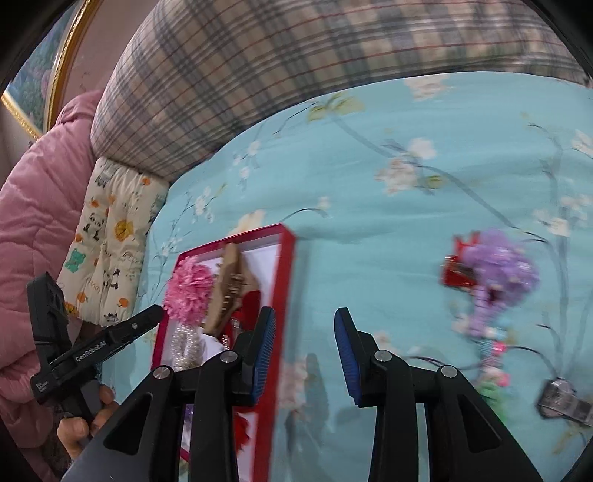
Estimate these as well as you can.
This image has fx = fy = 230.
Prompt: distance between the surface at [271, 119] and the surface at [234, 79]? In meters, please.
Response: ~0.096 metres.

Prompt: distance between the surface at [307, 424] and the surface at [434, 394]? In meters, please.
Response: ~0.138 metres.

Prompt: distance between the surface at [411, 244] and the surface at [206, 329]? In meters, please.
Response: ~0.224 metres.

Prompt: When you look at this picture and think about how far things are from the camera, which would you say is nearer, the surface at [434, 394] or the surface at [271, 119]?
Response: The surface at [434, 394].

Prompt: The surface at [411, 244]: less than 0.08 metres from camera? Write 1 for yes and 0 for no.
Response: 0

Prompt: How far does the camera sit from the surface at [234, 79]? In meters, please.
Response: ~0.271 metres.

Prompt: Range to the surface at [224, 385]? In meters, please.
Response: ~0.063 metres.

Prompt: Of the surface at [307, 424] and the surface at [206, 329], which one is farther from the camera?
Response: The surface at [206, 329].

